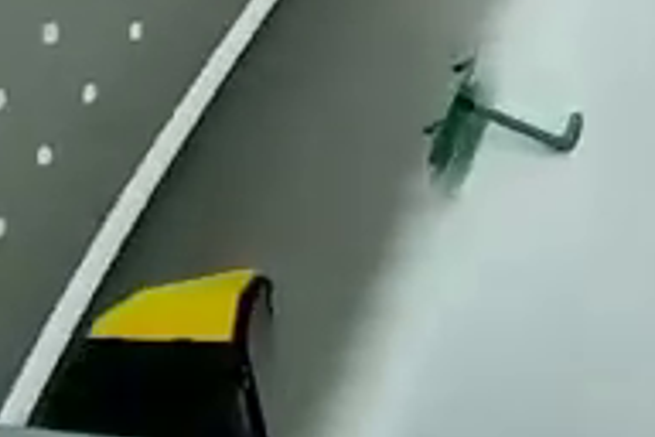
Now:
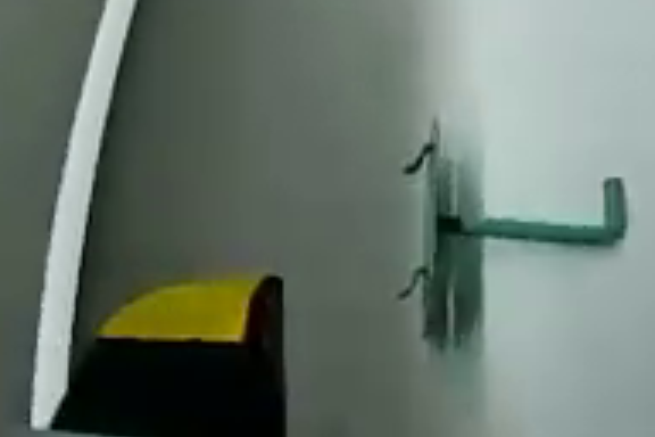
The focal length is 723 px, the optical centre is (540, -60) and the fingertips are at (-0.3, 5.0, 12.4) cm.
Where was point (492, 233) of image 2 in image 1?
[493, 117]
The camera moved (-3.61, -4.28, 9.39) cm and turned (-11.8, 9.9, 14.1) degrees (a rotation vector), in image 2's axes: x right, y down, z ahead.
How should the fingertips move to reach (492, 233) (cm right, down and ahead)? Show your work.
Match in image 1: (493, 117)
Lens distortion: large, but it mostly cancels out here
Corrected for the turn = (493, 117) rotated by (11.8, -9.9, -14.1) degrees = (396, -11)
Parallax in y = -11 − 233 = -244 px
Pixels from centre = -11 − (-60) = 49 px
Depth = (focal length × move down − pixels from centre × move ahead) ÷ parallax = (723 × (-4.28) − 49 × 9.39) ÷ (-244) = (-3094.44 − 460.11) ÷ (-244) = -3554.55 ÷ (-244) = 14.6 cm
Right of the camera ≈ -1.0 cm
Down from the camera ≈ 6.2 cm
Offset = (right, down, depth) − fingertips = (-1.0, 6.2, 14.6) − (-0.3, 5.0, 12.4) = (-0.7, 1.2, 2.2) cm
Between the fingers? no
